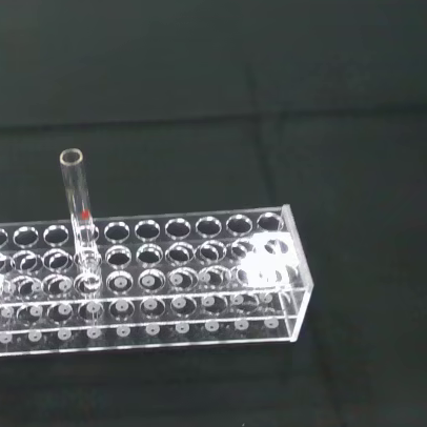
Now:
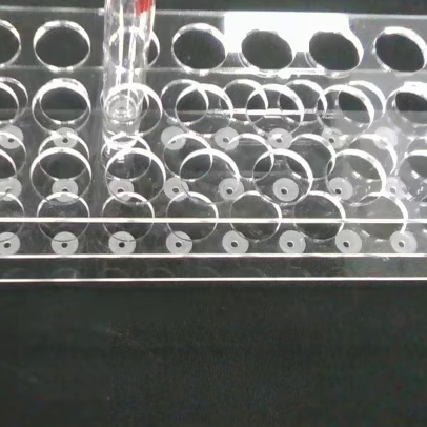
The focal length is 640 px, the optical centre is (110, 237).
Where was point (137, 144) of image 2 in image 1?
[91, 275]
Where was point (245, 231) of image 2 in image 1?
[153, 319]
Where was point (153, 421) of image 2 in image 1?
[109, 416]
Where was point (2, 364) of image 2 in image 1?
[32, 393]
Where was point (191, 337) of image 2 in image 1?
[130, 376]
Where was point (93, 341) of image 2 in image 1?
[78, 380]
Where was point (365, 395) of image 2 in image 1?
[222, 400]
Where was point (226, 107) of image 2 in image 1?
[131, 257]
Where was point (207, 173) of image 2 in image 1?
[126, 287]
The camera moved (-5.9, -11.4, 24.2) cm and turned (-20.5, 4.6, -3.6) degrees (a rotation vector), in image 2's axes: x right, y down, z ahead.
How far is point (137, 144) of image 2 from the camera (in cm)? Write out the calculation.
In image 1: (91, 275)
Lens distortion: small
Corrected for the turn = (91, 275) rotated by (20.5, -4.6, 3.6) degrees = (42, 37)
Parallax in y = 37 - 144 = -107 px
Pixels from centre = 37 - 237 = -200 px
Depth = (focal length * move down - pixels from centre * move ahead) / parallax = (640 * (-11.4) - (-200) * 24.2) / (-107) = (-7296 - (-4840)) / (-107) = -2456 / (-107) = 23.0 cm
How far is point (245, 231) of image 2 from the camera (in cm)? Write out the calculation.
In image 1: (153, 319)
Lens distortion: small
Corrected for the turn = (153, 319) rotated by (20.5, -4.6, 3.6) degrees = (103, 88)
Parallax in y = 88 - 231 = -143 px
Pixels from centre = 88 - 237 = -149 px
Depth = (focal length * move down - pixels from centre * move ahead) / parallax = (640 * (-11.4) - (-149) * 24.2) / (-143) = (-7296 - (-3605.8)) / (-143) = -3690.2 / (-143) = 25.8 cm
